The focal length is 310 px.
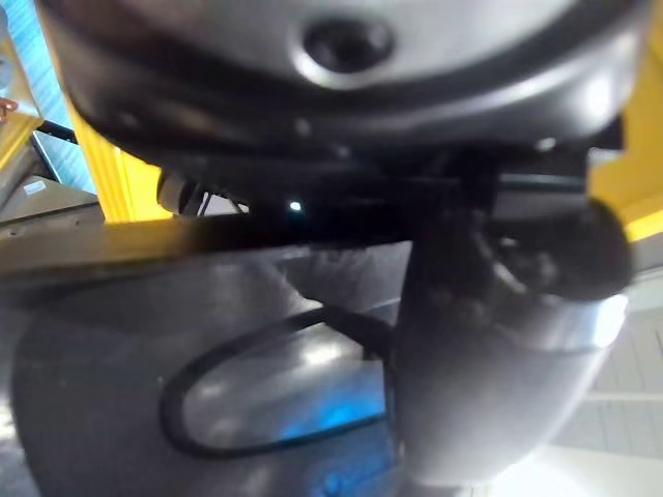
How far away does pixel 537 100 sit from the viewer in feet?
0.15

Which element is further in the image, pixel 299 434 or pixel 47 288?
pixel 299 434

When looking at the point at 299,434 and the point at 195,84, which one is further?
the point at 299,434

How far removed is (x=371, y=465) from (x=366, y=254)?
0.07 meters

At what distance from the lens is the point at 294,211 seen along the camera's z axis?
8.1 cm

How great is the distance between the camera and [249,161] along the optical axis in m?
0.05

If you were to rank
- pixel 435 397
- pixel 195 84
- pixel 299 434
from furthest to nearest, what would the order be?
1. pixel 299 434
2. pixel 435 397
3. pixel 195 84

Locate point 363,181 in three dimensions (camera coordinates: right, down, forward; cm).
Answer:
(0.3, -1.6, 5.7)

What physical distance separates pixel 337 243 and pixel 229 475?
7.2cm

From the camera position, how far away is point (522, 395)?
0.188 ft

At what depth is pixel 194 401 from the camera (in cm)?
7.7

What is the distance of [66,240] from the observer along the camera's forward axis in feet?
0.22

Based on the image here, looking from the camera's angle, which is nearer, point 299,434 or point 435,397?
point 435,397

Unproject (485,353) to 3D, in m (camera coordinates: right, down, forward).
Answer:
(0.025, 0.016, 0.056)

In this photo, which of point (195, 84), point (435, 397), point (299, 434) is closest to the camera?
point (195, 84)

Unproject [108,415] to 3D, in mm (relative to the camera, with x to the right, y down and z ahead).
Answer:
(-53, 33, 69)

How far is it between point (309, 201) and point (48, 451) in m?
0.08

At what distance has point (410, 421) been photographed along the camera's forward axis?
0.07 metres

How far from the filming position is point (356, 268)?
7.9 cm

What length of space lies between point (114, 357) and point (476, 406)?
0.08 metres

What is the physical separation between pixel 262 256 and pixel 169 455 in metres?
0.06

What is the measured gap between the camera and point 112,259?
6.2 cm
